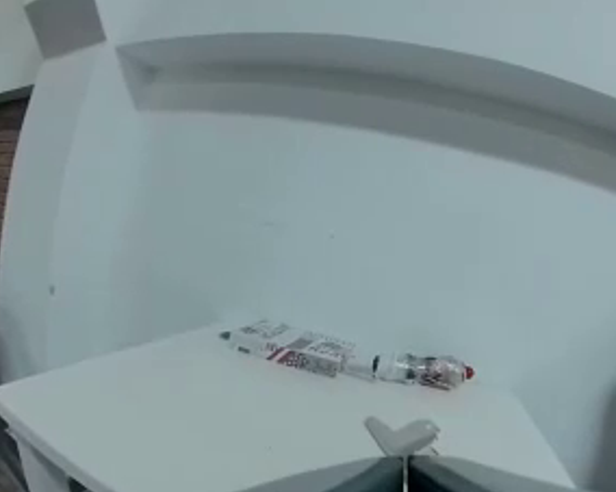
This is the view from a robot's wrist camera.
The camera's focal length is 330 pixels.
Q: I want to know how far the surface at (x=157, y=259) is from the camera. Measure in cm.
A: 102.5cm
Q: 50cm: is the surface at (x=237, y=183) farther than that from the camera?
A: yes
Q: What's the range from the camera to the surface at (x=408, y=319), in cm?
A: 75.3cm
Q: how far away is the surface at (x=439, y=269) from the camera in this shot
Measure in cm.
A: 73.5cm
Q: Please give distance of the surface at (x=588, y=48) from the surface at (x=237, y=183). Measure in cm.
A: 93.1cm
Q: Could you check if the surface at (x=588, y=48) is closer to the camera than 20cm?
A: no
